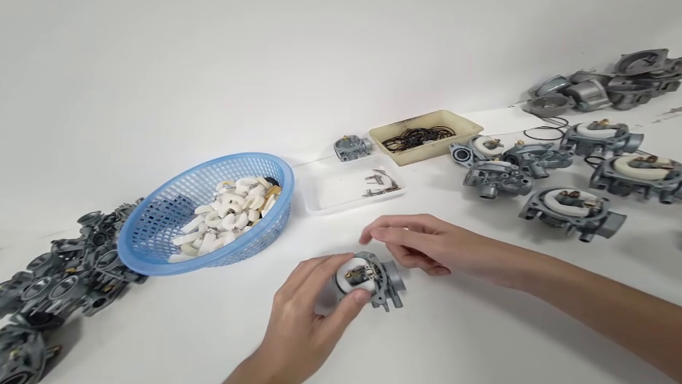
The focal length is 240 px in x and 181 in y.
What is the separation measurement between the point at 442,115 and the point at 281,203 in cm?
42.2

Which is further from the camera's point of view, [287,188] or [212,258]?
[287,188]

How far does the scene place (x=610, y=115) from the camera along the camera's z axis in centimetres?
44.9

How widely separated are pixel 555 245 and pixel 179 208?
0.580m

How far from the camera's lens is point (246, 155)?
0.444 metres

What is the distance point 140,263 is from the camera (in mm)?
307

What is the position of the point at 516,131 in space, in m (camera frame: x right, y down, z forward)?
(0.335, -0.155, 0.477)

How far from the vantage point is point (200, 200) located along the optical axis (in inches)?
19.25

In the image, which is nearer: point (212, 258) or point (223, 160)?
point (212, 258)

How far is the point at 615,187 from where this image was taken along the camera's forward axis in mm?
340

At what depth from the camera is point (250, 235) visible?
12.07 inches

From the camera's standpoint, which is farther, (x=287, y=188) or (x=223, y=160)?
(x=223, y=160)

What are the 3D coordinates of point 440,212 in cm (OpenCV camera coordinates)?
(14.5, 3.6, 38.6)

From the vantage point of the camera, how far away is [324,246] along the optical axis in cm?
38.6

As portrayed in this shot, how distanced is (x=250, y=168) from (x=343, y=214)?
0.721 ft

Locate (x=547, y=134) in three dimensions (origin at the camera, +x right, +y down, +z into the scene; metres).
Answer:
(0.377, -0.143, 0.463)

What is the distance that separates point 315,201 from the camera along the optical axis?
0.449 metres

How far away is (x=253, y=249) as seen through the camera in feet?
1.170

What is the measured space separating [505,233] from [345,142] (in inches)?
12.00

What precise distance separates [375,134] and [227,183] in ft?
1.114

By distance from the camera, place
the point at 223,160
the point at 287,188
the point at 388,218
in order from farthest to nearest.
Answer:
the point at 223,160 > the point at 287,188 > the point at 388,218

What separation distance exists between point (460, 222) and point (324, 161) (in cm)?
29.4

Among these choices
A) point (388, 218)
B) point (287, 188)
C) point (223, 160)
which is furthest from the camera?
point (223, 160)
